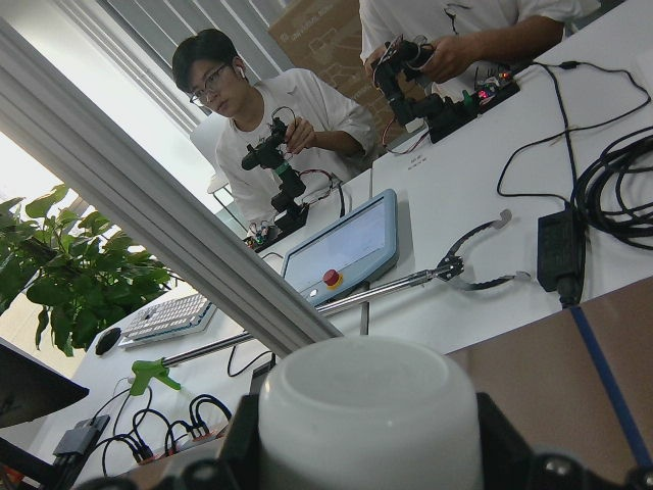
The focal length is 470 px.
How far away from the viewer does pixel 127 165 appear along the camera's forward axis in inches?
14.72

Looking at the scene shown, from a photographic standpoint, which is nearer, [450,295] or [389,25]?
[450,295]

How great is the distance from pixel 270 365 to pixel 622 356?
543 millimetres

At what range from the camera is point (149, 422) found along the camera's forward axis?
0.984m

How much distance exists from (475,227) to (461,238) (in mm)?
39

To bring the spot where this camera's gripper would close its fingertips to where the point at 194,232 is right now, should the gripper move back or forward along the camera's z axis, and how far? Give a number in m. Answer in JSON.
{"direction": "forward", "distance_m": 0.244}

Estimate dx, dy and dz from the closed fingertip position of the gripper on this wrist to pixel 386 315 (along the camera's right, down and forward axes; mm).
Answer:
(79, 55, 592)

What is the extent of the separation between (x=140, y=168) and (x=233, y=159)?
1.184 m

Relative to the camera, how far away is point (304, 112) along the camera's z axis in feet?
4.870

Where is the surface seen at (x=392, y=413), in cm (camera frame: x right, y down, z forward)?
(1.4, 3.8, 10.8)

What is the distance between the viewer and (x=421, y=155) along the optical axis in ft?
3.351

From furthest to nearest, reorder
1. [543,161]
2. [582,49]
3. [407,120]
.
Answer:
[407,120], [582,49], [543,161]

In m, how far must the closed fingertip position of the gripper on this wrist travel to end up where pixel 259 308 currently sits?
0.306

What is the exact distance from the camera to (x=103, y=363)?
1423 mm

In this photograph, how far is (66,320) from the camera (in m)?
2.795

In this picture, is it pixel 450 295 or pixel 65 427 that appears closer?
pixel 450 295

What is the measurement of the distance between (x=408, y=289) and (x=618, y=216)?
30.9 centimetres

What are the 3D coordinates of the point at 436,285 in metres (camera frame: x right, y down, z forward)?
(0.164, 0.061, 0.723)

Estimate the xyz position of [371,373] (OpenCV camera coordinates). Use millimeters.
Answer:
(12, 35, 128)

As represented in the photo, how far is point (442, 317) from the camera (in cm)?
67.2

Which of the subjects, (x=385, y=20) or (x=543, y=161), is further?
(x=385, y=20)

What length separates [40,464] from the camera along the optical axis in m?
1.059

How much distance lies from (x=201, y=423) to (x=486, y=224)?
570 millimetres

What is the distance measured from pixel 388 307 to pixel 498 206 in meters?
0.237

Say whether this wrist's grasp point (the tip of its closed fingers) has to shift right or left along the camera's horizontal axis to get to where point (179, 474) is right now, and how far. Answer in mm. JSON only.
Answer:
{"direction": "left", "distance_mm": 46}

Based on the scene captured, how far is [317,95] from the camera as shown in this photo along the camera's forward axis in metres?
1.500

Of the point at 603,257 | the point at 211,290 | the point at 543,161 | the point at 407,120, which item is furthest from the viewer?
the point at 407,120
